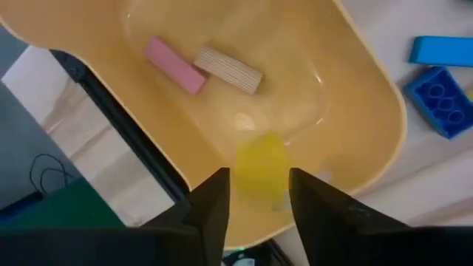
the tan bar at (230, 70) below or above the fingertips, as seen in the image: above
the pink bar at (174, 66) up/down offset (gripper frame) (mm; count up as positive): 37
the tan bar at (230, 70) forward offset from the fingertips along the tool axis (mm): 169
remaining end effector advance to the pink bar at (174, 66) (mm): 181
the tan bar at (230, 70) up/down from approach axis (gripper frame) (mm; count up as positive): 33
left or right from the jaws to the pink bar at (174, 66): left
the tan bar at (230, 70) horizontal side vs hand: left
